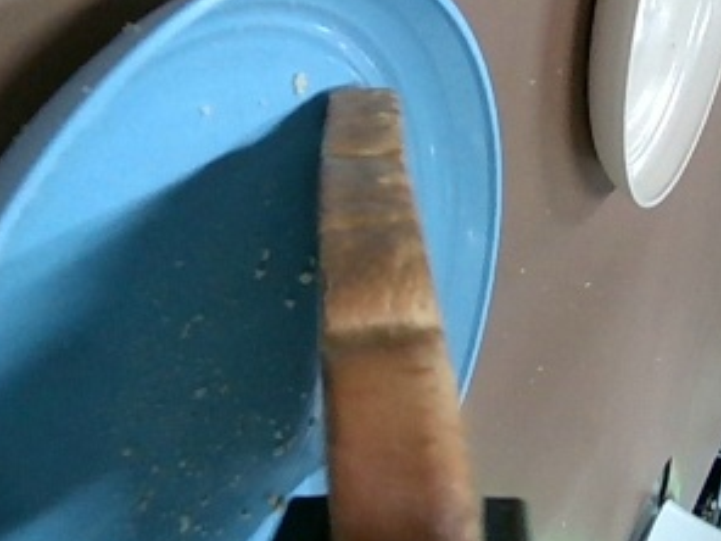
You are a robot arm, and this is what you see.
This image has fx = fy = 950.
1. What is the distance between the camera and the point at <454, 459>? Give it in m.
0.133 metres
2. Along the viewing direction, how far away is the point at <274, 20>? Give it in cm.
20.7 centimetres
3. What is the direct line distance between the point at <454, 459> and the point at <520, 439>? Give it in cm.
36.5 centimetres
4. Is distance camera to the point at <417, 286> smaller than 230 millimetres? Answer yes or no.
yes
